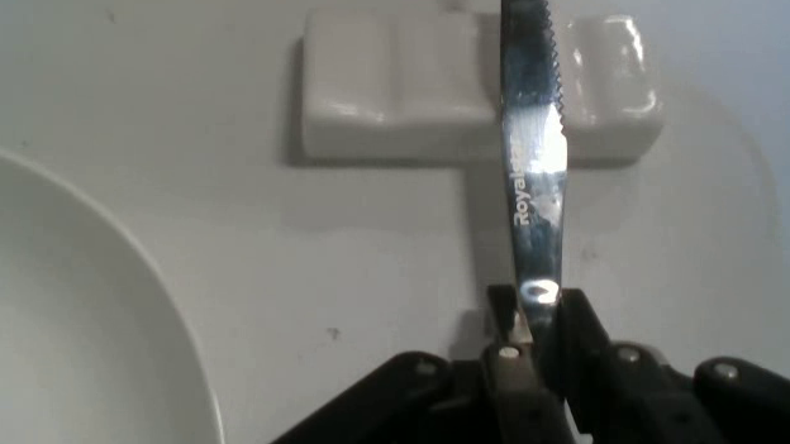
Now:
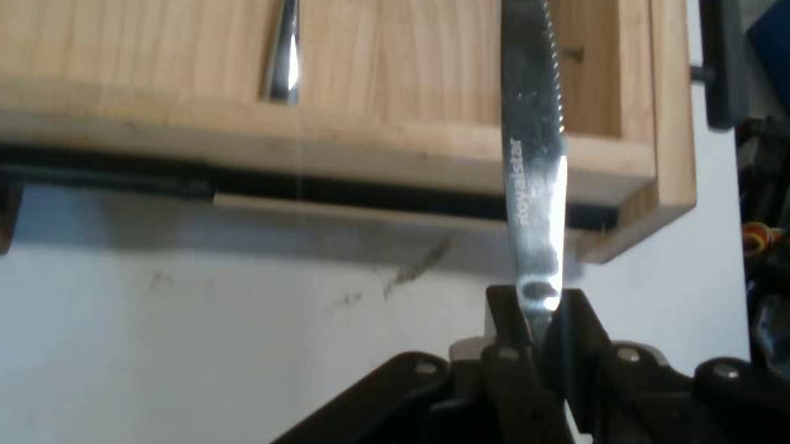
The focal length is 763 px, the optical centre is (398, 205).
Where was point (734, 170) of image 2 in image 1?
out of view
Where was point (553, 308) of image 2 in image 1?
moved
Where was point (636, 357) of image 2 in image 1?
on the gripper
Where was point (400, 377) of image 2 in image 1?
on the gripper
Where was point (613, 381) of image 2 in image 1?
on the gripper
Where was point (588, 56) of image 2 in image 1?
out of view
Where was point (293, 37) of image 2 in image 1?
out of view
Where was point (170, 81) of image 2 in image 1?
out of view
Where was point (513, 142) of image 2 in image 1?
moved
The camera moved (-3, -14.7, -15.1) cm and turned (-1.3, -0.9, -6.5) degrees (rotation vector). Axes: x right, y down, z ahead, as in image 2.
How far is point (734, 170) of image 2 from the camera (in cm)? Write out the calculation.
Match in image 1: out of view, so can't triangulate
Estimated depth: about 45.8 cm
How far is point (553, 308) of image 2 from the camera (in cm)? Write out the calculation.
Match in image 1: it moved, so can't triangulate
Estimated depth: about 17.0 cm
